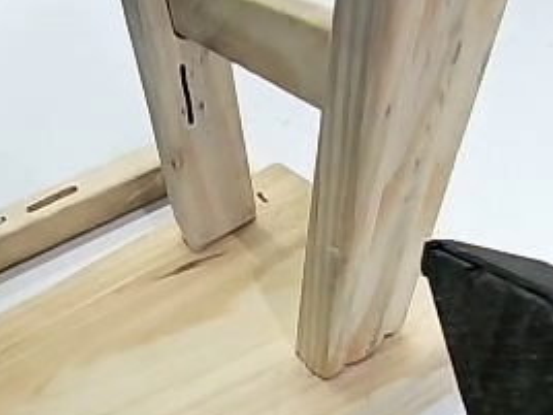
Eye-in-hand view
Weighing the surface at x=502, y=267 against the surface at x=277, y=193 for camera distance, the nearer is the surface at x=502, y=267.
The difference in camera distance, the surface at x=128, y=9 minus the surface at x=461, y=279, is 13.6 centimetres.
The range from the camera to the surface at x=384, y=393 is 21.1 centimetres.
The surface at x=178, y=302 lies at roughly 26.0 centimetres from the camera.
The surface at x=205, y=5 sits 20.3 centimetres from the camera.
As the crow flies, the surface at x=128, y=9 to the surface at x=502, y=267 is 18.6 centimetres.
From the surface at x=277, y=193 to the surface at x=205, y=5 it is 12.2 centimetres.
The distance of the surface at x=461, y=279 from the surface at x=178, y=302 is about 18.1 centimetres.
